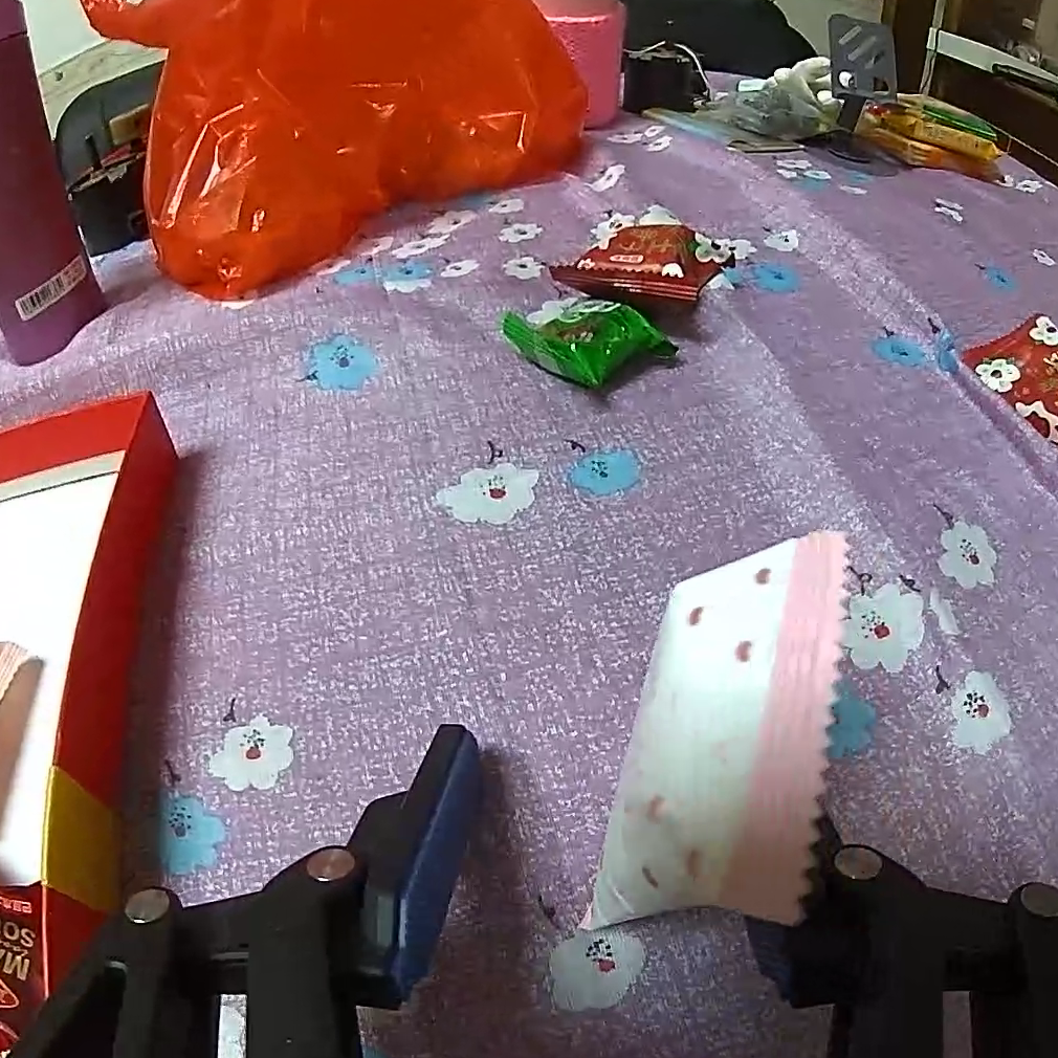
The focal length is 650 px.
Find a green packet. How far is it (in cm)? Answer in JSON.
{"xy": [589, 337], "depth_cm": 19.5}
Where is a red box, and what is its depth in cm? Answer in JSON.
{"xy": [112, 620], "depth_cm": 12.6}
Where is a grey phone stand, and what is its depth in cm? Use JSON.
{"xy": [861, 65], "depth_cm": 34.7}
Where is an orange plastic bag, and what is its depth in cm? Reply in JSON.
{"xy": [343, 86], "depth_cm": 22.3}
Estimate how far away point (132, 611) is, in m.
0.138
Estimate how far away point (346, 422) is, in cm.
19.3
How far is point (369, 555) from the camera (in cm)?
16.1
